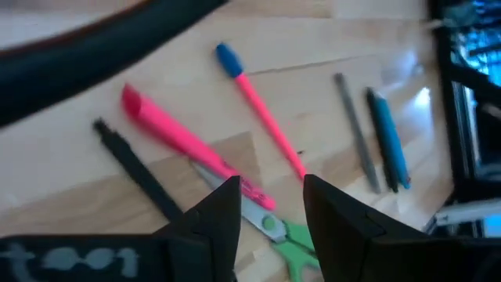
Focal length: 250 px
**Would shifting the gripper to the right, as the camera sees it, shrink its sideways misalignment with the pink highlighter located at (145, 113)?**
No.

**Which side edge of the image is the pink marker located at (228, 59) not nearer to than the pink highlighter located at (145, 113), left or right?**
Left.

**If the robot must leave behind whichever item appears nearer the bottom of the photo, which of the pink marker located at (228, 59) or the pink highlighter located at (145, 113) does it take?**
The pink marker.

